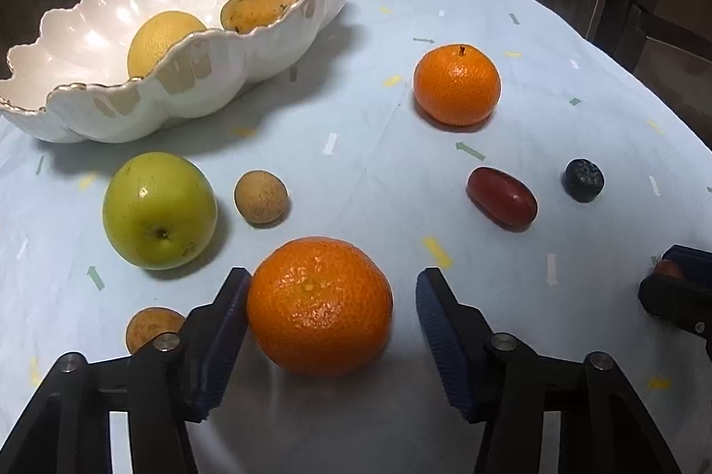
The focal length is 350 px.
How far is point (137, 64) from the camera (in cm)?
16.5
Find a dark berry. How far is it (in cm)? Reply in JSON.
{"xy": [583, 180], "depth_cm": 13.4}
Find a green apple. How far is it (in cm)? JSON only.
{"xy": [160, 209], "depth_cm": 11.4}
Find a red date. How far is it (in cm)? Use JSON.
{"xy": [502, 197], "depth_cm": 13.2}
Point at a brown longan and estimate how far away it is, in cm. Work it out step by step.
Pixel: (260, 197)
Edges: (252, 171), (270, 225)
Size in pixels = √((270 - 252)² + (225 - 171)²) = 57 px
Physical size ≈ 2.4 cm
Distance from the camera = focal length · physical size / size in pixels = 350 · 2.4 / 57 = 14.7 cm
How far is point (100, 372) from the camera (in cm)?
6.1
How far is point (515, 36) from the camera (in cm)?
22.8
